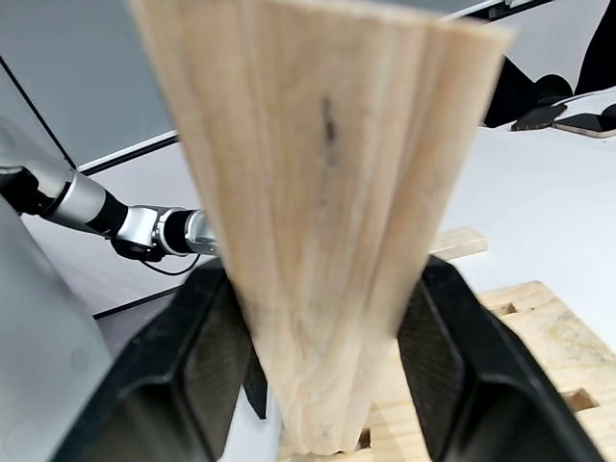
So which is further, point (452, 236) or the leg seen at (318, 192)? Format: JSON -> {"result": "point (452, 236)"}
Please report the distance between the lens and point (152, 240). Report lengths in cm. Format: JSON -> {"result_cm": 38.8}
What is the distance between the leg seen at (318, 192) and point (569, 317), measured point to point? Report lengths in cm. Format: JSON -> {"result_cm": 26.0}
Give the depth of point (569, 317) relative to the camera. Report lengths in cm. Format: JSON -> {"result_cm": 21.9}
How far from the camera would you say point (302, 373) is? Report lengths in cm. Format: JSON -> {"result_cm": 8.8}
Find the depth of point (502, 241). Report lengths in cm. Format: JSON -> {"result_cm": 35.9}
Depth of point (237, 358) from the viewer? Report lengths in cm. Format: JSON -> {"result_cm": 7.1}
